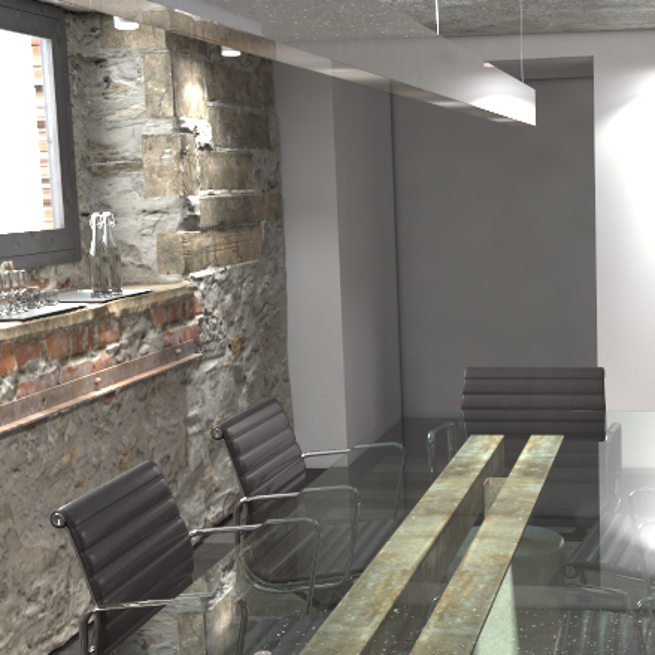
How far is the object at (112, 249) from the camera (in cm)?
480.2
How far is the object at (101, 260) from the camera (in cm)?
471.1
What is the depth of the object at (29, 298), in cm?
433.2
